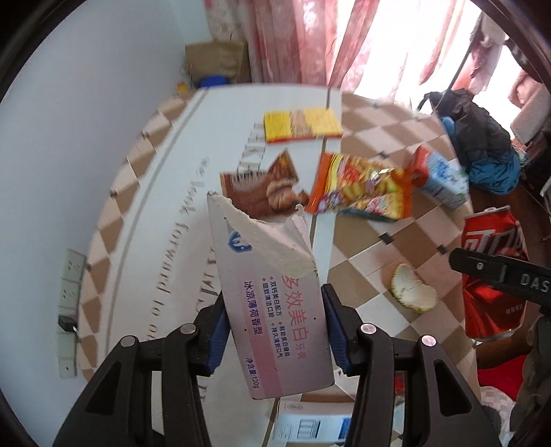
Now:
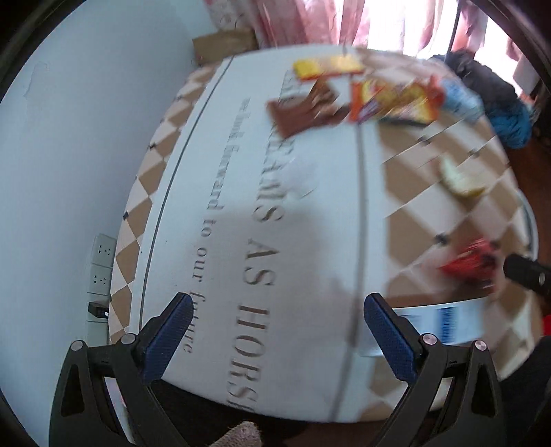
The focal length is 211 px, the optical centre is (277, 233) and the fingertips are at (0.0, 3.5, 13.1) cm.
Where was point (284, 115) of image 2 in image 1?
[236, 199]
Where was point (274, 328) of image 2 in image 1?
[211, 400]
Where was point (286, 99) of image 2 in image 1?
[243, 174]
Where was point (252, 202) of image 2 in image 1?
[194, 295]
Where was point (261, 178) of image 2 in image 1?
[204, 270]
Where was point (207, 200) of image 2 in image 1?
[157, 280]
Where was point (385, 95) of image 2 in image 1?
[352, 187]
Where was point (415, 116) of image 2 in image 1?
[383, 210]
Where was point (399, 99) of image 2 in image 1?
[368, 195]
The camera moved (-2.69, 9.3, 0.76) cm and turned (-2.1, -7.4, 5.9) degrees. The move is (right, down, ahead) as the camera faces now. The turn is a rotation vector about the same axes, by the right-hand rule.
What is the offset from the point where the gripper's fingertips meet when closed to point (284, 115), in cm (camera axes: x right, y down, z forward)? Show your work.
Match in image 1: (236, 199)
Lens distortion: too large to triangulate
Depth by eye ≈ 21.4 cm
Right of the camera ≈ 0.9 cm
Down from the camera ≈ -13.4 cm
From the fingertips = (right, down, depth) − fingertips = (0.9, -13.4, 21.4) − (0.0, 3.5, 13.1) = (0.9, -16.9, 8.3) cm
Would closing now pinch that exact spot? no
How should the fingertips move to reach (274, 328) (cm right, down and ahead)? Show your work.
Match in image 1: (211, 400)
Lens distortion: too large to triangulate
Depth by eye ≈ 16.5 cm
Right of the camera ≈ -0.3 cm
Down from the camera ≈ 8.0 cm
From the fingertips = (right, down, depth) − fingertips = (-0.3, 8.0, 16.5) − (0.0, 3.5, 13.1) = (-0.3, 4.5, 3.4) cm
Would closing now pinch that exact spot? no
